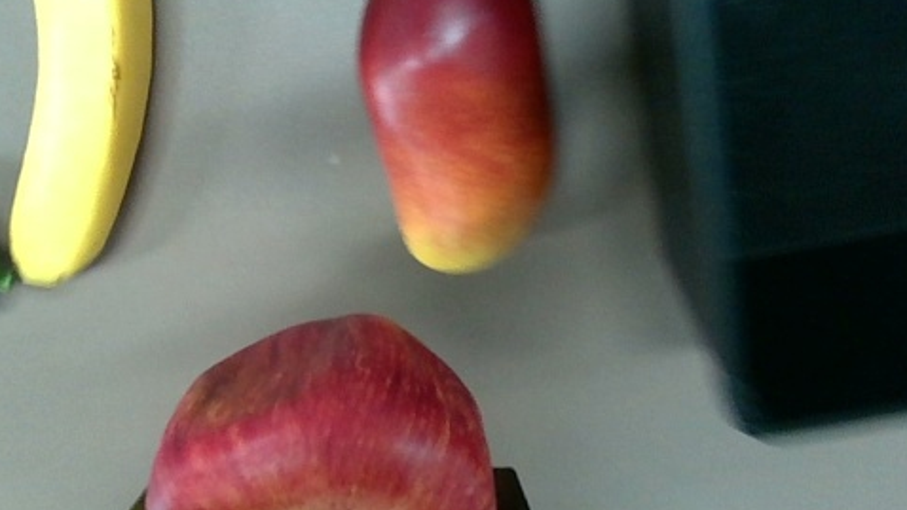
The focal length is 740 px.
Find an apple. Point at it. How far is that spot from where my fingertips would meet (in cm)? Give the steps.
Where the fingertips would meet: at (337, 502), depth ≈ 16.4 cm
Apple: at (321, 495), depth ≈ 12.1 cm
Ahead = object depth − fingertip depth = 12.1 − 16.4 = -4.3 cm
Right of the fingertips ≈ 0.0 cm
Down from the fingertips ≈ -1.8 cm
Total distance = √(ahead² + right² + down²) = √((-4.3)² + 0.0² + (-1.8)²) = 4.7 cm
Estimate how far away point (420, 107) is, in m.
0.232
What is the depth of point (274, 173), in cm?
29.8
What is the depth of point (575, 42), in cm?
27.2
